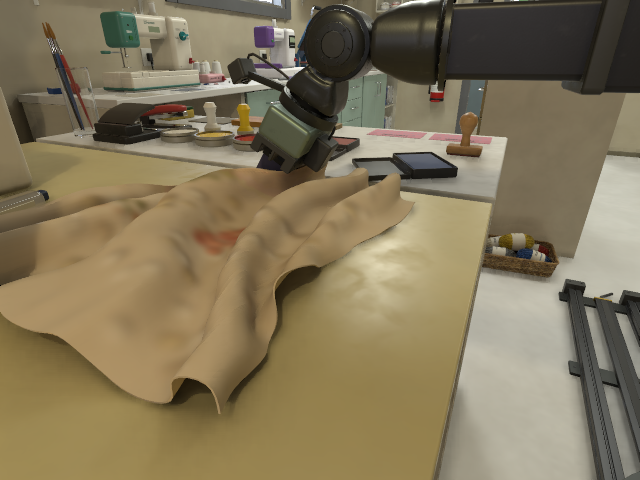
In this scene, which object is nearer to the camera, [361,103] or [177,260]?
[177,260]

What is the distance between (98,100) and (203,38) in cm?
126.7

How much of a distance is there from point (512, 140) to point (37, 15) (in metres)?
2.11

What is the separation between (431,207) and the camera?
47.4 cm

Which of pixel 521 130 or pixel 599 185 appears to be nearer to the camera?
pixel 521 130

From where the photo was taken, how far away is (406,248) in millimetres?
374

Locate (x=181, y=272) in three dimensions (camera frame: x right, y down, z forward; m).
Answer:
(-0.108, 0.025, 0.299)

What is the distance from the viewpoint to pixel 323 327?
26.6 cm

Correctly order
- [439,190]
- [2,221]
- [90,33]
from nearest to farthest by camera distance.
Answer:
[2,221]
[439,190]
[90,33]

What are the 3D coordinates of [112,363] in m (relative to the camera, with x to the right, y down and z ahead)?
(-0.121, 0.072, 0.223)

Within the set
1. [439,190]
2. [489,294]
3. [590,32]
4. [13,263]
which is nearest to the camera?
[590,32]

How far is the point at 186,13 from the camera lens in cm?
220.5

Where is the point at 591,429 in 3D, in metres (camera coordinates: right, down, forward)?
(0.717, 0.501, 1.011)

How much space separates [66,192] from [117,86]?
4.164ft

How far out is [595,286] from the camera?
166.3cm

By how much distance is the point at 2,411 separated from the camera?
204 millimetres

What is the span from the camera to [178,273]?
0.970 feet

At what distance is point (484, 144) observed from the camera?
0.81 m

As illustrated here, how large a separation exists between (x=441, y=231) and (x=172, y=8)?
2.33m

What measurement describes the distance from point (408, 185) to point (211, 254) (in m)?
0.32

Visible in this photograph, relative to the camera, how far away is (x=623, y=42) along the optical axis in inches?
11.47

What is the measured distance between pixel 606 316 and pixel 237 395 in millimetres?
1659

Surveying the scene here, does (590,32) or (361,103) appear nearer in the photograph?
(590,32)
